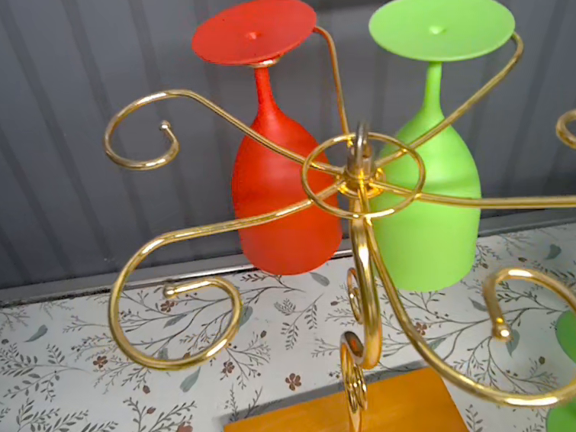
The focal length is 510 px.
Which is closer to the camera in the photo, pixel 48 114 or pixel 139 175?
pixel 48 114

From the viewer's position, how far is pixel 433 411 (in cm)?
48.1

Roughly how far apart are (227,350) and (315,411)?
0.12m

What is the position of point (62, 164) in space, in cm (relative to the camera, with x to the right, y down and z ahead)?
(-25.0, -5.2, 54.9)

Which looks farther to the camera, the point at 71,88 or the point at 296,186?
the point at 71,88

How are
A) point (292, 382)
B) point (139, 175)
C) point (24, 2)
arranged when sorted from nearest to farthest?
1. point (24, 2)
2. point (292, 382)
3. point (139, 175)

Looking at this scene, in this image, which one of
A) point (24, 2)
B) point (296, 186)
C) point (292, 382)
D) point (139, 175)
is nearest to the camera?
point (296, 186)

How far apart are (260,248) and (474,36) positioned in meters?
0.19

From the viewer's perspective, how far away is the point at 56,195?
0.57 metres

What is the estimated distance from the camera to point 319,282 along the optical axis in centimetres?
61.2

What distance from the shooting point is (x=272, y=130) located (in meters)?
0.34

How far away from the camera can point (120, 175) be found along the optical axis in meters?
0.57

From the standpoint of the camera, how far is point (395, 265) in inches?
14.31

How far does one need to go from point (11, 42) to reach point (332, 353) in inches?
16.67

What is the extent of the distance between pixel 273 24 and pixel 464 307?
394 millimetres

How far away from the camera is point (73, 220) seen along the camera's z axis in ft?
1.98

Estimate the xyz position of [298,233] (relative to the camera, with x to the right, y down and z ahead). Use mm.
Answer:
(6, 12, 370)

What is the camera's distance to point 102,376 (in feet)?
1.77

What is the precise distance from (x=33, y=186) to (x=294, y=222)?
1.163 ft

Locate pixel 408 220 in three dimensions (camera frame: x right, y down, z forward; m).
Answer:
(0.077, 0.003, 0.339)

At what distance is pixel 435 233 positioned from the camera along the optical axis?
1.120 feet

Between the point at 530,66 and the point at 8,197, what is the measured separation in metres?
0.58
